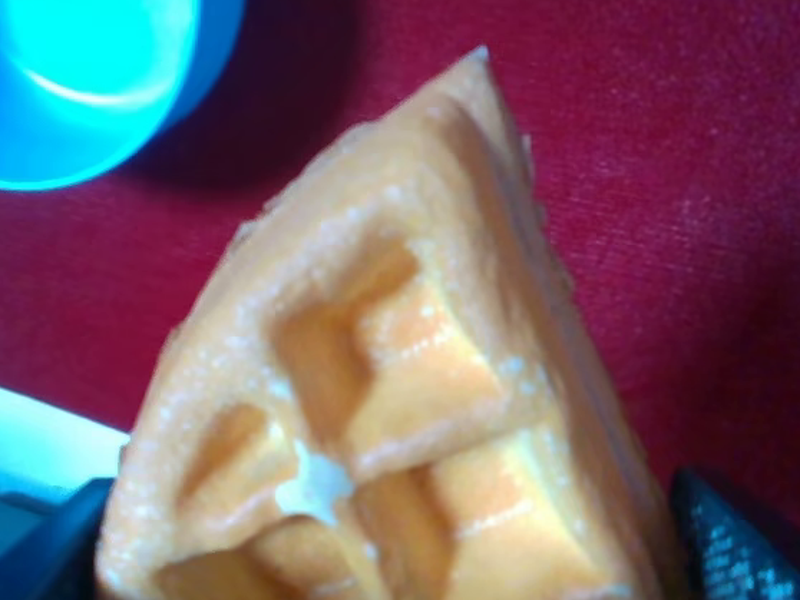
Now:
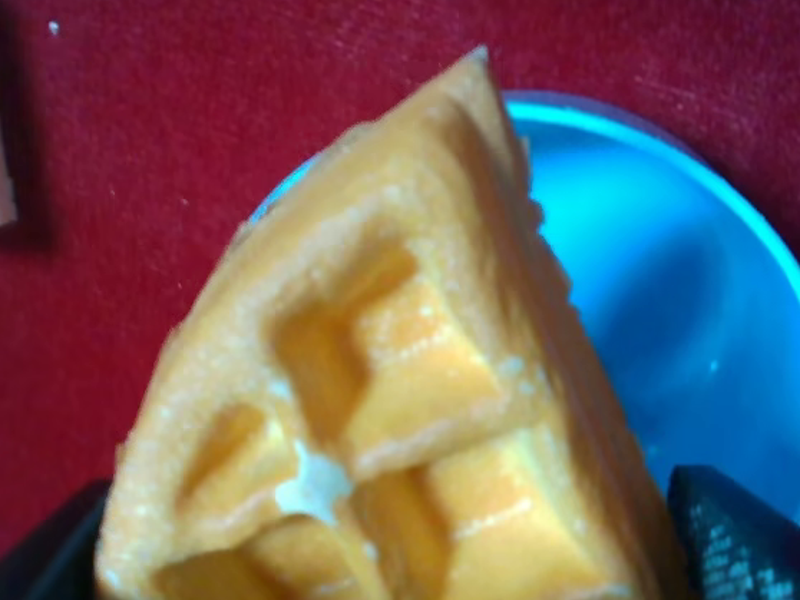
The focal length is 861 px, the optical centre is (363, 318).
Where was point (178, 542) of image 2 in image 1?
moved
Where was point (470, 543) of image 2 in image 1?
moved
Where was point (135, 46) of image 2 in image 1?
out of view
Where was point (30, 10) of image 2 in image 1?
out of view
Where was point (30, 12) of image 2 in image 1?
out of view
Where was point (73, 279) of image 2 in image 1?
out of view
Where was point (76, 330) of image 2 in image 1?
out of view
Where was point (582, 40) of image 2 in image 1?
out of view
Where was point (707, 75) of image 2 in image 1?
out of view
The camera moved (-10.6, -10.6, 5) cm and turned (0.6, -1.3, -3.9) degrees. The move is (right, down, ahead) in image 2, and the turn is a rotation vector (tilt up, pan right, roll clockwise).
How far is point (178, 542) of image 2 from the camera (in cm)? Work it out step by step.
In image 1: it moved, so can't triangulate
Estimated depth: about 8.6 cm
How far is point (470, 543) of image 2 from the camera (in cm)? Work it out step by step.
In image 1: it moved, so can't triangulate
Estimated depth: about 9.0 cm
